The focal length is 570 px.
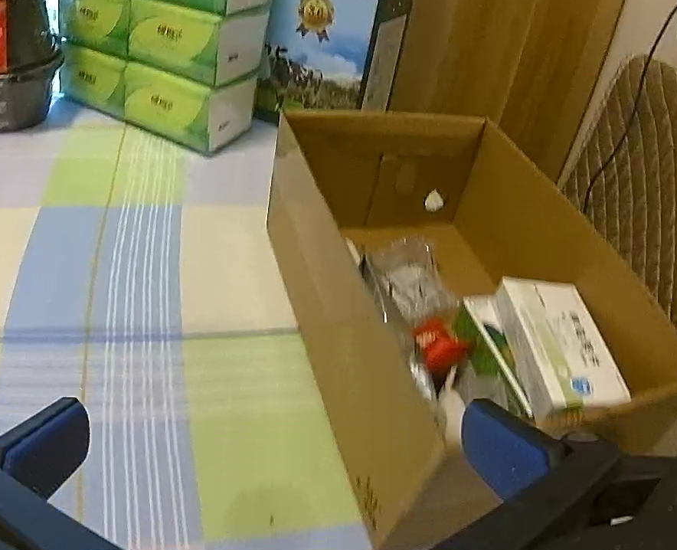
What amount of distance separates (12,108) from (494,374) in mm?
591

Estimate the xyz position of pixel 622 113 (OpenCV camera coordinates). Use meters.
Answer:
(0.474, -0.260, 0.837)

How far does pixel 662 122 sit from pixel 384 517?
2.530 ft

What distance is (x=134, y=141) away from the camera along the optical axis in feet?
2.075

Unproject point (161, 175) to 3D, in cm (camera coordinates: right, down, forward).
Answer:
(-19.0, -10.8, 59.1)

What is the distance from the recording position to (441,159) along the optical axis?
55.4cm

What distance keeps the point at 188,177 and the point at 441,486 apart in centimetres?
44.5

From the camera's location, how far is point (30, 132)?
0.610 metres

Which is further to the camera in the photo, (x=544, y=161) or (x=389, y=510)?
(x=544, y=161)

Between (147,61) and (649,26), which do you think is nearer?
(147,61)

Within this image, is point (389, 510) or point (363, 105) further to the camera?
point (363, 105)

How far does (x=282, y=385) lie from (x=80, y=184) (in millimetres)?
318

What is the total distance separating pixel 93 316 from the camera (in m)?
0.427

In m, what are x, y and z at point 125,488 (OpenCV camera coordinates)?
(-0.132, 0.136, 0.327)

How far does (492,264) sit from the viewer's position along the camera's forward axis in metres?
0.558

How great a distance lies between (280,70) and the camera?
665 millimetres

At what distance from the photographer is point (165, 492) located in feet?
1.088

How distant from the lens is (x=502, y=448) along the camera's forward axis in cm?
11.5

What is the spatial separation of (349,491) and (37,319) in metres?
0.274

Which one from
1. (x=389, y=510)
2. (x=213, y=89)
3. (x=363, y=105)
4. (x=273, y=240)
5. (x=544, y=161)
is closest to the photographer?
(x=389, y=510)

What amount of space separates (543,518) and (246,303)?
41.8 cm

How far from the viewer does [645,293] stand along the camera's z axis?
369 millimetres

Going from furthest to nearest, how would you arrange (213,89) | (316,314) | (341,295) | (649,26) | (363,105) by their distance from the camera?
(649,26)
(363,105)
(213,89)
(316,314)
(341,295)
